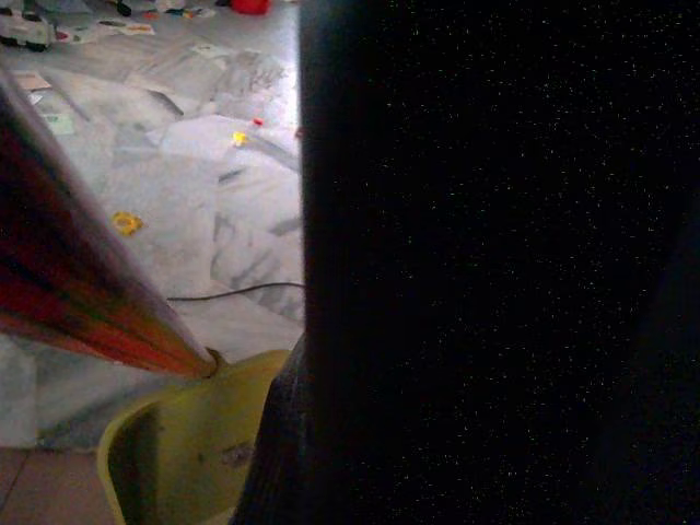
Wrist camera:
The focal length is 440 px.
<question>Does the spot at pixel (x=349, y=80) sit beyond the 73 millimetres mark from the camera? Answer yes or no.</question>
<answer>No.</answer>
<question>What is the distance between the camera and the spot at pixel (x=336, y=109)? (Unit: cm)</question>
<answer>I'd say 5.5 centimetres.</answer>
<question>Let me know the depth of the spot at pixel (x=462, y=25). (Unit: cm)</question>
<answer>It's 5.3 centimetres away.</answer>
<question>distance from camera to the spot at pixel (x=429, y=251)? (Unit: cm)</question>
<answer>I'd say 5.8 centimetres.</answer>
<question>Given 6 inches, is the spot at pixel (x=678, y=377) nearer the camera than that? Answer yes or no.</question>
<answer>Yes.</answer>
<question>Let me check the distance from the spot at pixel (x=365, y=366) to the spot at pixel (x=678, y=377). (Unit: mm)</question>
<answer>Straight line: 41 millimetres.</answer>
